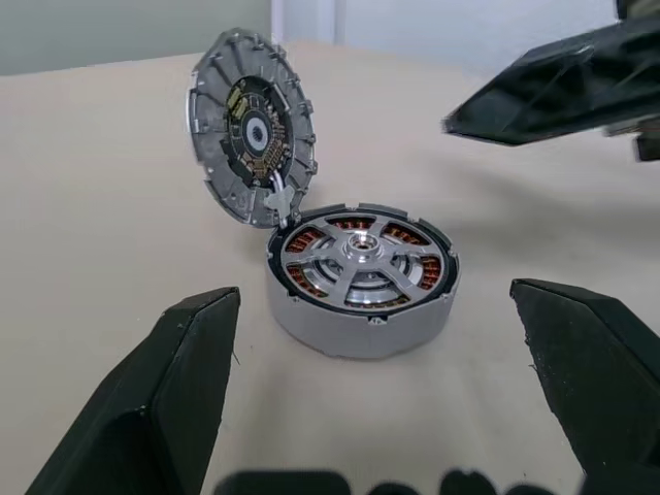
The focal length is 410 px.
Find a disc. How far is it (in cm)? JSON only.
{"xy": [363, 283], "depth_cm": 16.5}
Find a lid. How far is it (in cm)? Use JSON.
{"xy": [249, 110], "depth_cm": 18.6}
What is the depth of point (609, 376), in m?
0.069
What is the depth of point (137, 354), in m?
0.069
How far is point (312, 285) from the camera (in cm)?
16.6
